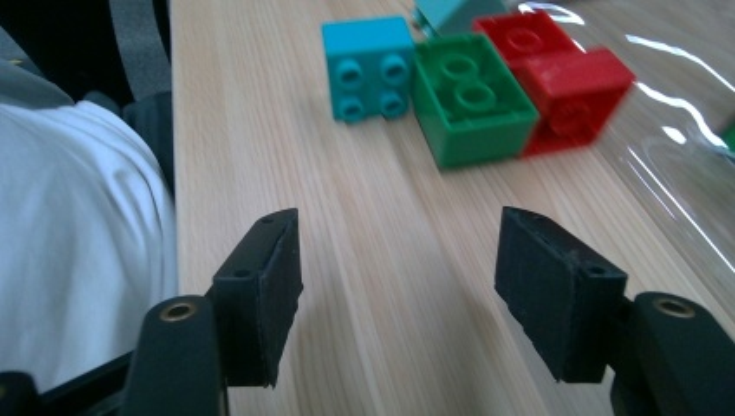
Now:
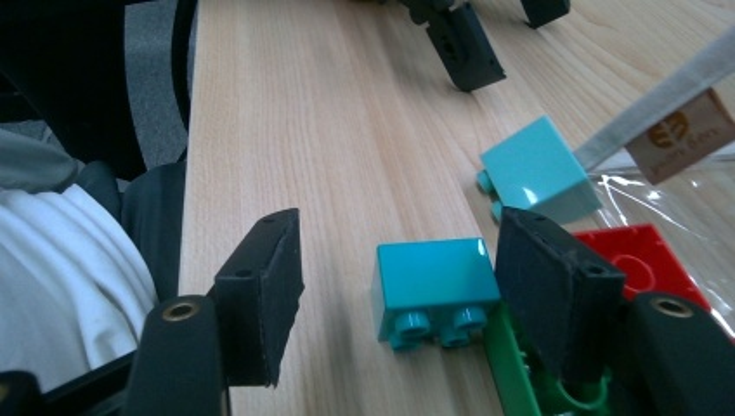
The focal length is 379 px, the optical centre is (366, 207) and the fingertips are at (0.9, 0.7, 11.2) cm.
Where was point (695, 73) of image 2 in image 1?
out of view
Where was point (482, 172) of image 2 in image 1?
[415, 9]
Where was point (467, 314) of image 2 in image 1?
[389, 58]
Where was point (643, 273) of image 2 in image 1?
[533, 39]
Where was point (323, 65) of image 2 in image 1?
out of view
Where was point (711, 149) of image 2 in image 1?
out of view
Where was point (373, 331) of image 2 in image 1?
[329, 114]
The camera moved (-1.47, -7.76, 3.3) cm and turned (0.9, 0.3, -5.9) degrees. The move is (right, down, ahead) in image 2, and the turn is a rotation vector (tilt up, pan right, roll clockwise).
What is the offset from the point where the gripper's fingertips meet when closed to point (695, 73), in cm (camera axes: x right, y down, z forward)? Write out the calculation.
Match in image 1: out of view, so can't triangulate
Depth by eye ≈ 11.5 cm
Right of the camera = (x - centre x) * depth / focal length = (695 - 366) * 11.5 / 379 = 10.0 cm
Down from the camera = (y - centre y) * depth / focal length = (73 - 207) * 11.5 / 379 = -4.1 cm
From the fingertips = (right, down, depth) - fingertips = (10.0, -4.1, 11.5) - (0.9, 0.7, 11.2) = (9.1, -4.8, 0.3) cm
Is that point where the fingertips would close? no
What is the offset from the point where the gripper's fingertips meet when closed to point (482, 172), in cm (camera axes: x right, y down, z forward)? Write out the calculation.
Match in image 1: (415, 9)
Lens distortion: small
With the camera's turn undone = (415, 9) rotated by (-0.9, -0.3, 5.9) degrees = (432, 23)
Parallax in y = 23 - 172 = -149 px
Pixels from centre = 23 - 207 = -184 px
Depth = (focal length * move down - pixels from centre * move ahead) / parallax = (379 * (-7.76) - (-184) * 3.3) / (-149) = (-2941.04 - (-607.2)) / (-149) = -2333.84 / (-149) = 15.7 cm
Right of the camera = (x - centre x) * depth / focal length = (482 - 366) * 15.7 / 379 = 4.8 cm
Down from the camera = (y - centre y) * depth / focal length = (172 - 207) * 15.7 / 379 = -1.4 cm
From the fingertips = (right, down, depth) - fingertips = (4.8, -1.4, 15.7) - (0.9, 0.7, 11.2) = (3.9, -2.1, 4.5) cm
Is that point where the fingertips would close? no
